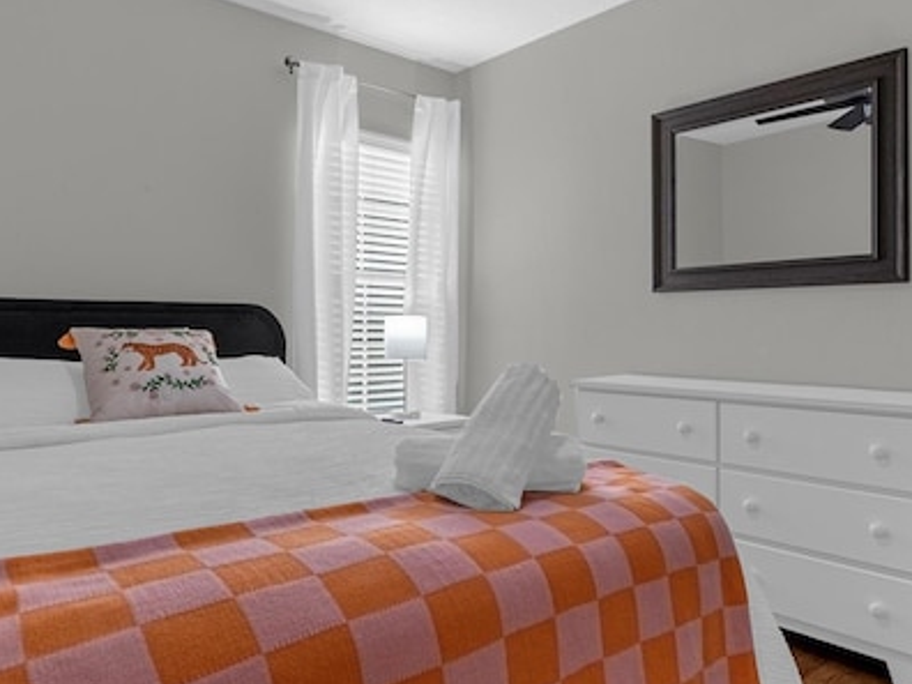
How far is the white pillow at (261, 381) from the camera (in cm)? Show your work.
Edges: (219, 360), (315, 399)
True size ≈ 40.8 cm
Apparent size = √((315 − 219)² + (399 − 360)²) = 104 px
Focal length ≈ 740 px
Depth = focal length × true size / apparent size = 740 × 40.8 / 104 = 290.3 cm
